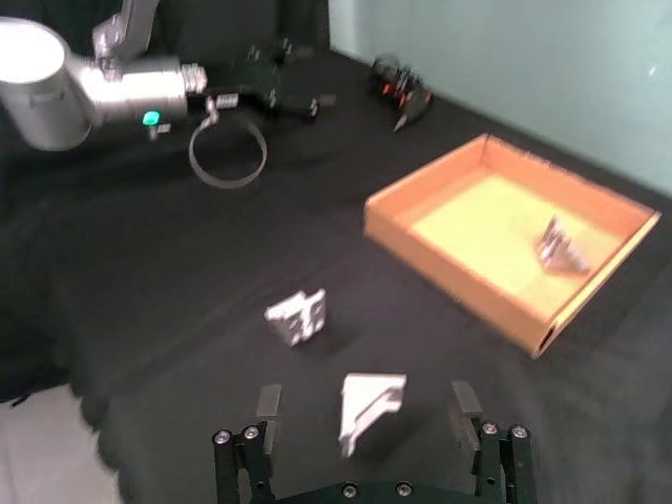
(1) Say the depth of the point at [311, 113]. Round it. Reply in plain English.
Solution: 43 centimeters or so.
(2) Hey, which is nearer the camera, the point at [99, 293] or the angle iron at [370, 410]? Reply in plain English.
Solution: It's the angle iron at [370, 410].
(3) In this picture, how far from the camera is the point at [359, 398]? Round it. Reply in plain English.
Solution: The point at [359, 398] sits about 27 centimeters away.
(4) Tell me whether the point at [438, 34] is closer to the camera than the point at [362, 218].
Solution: No
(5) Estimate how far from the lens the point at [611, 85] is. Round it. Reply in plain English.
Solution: Its depth is about 72 centimeters.
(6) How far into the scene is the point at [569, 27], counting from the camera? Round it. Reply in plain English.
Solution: It's 73 centimeters away.
